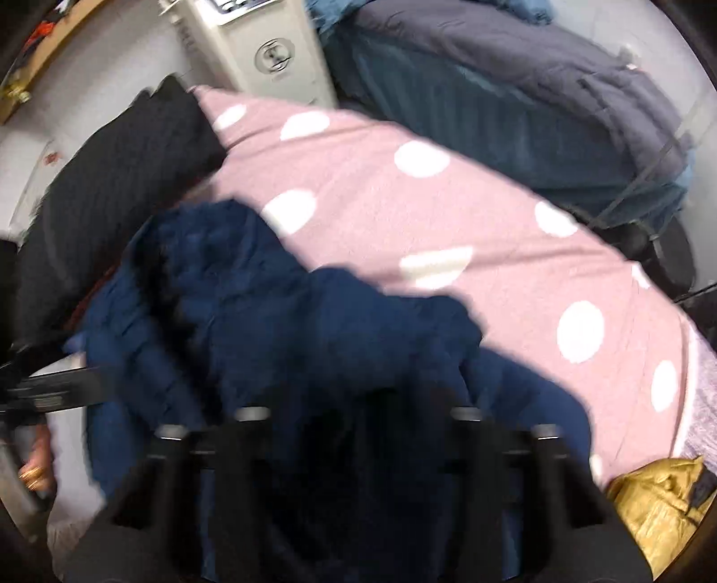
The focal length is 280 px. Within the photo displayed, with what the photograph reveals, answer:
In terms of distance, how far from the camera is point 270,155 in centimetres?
33.8

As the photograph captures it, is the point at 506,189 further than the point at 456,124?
No

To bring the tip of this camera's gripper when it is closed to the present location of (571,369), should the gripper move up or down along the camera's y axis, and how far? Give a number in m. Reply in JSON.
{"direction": "down", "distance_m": 0.044}

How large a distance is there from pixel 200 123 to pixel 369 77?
0.91m

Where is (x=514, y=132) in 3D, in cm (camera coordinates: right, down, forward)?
(40.0, -40.6, 53.6)

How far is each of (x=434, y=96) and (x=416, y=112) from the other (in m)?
0.15

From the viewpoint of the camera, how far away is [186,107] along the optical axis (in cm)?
31.1

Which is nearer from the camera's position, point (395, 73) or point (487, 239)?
point (487, 239)

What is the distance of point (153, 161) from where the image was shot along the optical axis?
251mm

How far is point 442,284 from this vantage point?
0.26 meters

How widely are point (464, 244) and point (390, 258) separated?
79 millimetres

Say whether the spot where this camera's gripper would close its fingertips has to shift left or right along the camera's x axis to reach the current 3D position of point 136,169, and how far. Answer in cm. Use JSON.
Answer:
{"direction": "left", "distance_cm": 27.8}

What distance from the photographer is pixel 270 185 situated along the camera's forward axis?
12.68 inches

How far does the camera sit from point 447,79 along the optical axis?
1.958 ft

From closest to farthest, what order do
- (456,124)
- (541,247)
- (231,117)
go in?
(541,247) → (231,117) → (456,124)

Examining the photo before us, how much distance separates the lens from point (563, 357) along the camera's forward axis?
0.22m

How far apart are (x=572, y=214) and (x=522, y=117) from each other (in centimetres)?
28.7

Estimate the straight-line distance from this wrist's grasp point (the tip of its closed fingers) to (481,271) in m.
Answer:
0.18

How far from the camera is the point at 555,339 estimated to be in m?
0.22

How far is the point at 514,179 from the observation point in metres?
0.66

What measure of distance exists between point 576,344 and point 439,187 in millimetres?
233

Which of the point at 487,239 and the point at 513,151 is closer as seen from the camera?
the point at 487,239

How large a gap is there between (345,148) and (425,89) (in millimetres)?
655

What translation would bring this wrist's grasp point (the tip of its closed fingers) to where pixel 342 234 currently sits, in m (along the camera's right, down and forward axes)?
(-0.018, -0.096, 0.159)

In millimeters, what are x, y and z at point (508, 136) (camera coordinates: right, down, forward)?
(398, -408, 565)

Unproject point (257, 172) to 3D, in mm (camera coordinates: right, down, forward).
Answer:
(-135, -160, 332)

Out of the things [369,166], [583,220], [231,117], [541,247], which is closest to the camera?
[541,247]
